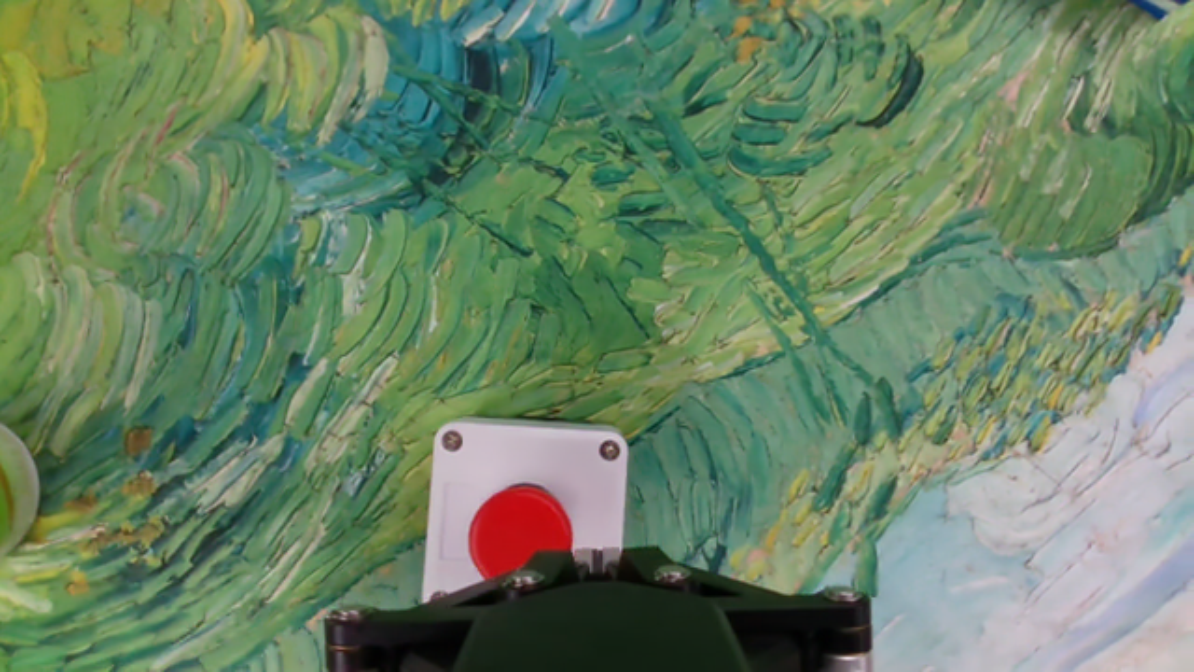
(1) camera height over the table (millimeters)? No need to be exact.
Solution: 379
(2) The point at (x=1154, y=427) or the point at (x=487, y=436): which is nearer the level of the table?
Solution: point at (x=1154, y=427)
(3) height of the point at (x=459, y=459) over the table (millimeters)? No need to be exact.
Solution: 69
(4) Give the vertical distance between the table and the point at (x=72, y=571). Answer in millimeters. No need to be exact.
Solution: 0
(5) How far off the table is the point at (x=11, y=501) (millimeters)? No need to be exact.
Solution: 28
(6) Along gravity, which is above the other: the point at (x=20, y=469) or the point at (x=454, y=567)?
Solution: point at (x=454, y=567)
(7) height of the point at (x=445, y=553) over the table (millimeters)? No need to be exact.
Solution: 70
